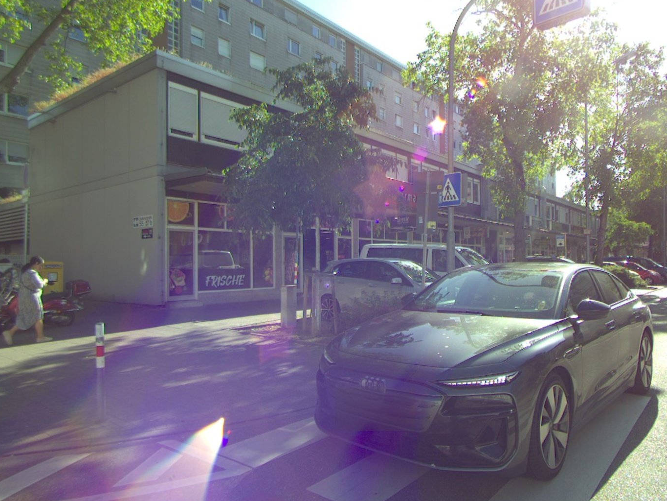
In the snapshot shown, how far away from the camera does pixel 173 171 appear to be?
13.8 m

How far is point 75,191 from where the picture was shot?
17514mm

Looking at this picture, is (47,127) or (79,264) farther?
(47,127)

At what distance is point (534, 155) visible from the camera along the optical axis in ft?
68.4

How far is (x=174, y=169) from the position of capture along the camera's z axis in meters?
13.7

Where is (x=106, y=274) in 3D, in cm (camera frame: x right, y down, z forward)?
(-730, 73, 1582)

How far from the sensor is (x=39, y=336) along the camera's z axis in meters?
9.10

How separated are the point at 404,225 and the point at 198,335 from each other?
47.9 feet

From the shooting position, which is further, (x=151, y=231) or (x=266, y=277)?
(x=266, y=277)

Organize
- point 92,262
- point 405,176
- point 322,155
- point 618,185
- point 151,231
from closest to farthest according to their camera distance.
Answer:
point 322,155
point 151,231
point 92,262
point 405,176
point 618,185

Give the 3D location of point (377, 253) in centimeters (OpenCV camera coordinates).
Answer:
(111, 8, 1208)

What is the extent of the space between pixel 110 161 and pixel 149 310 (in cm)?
570

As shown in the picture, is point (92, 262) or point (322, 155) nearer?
point (322, 155)

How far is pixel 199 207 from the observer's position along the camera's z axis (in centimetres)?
1520

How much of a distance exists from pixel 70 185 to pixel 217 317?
394 inches

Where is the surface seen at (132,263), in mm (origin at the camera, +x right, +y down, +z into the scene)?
(-6064, 375, 14797)

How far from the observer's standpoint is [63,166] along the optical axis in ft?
59.5

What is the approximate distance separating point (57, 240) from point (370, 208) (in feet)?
46.8

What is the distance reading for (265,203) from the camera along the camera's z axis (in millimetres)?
8757

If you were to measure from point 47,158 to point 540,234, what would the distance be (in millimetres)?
33703

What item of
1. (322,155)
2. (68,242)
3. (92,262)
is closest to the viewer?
(322,155)

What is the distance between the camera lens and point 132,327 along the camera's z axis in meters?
10.2

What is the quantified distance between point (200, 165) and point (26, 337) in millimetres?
5697
